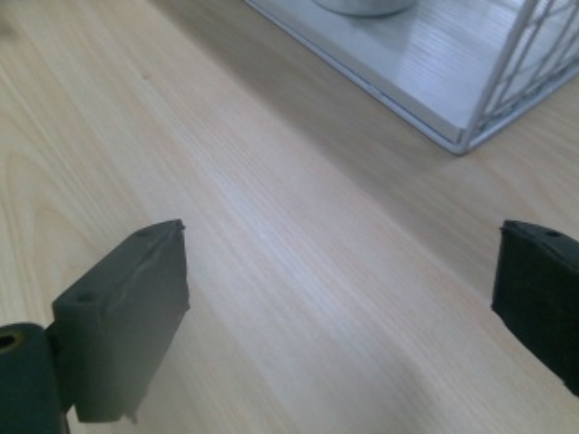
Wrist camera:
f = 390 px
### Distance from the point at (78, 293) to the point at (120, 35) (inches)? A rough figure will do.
Approximately 10 inches.

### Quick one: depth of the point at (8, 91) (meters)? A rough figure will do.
Approximately 0.23 meters.

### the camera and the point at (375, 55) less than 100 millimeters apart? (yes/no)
No.

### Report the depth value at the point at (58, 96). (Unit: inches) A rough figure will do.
Approximately 9 inches.

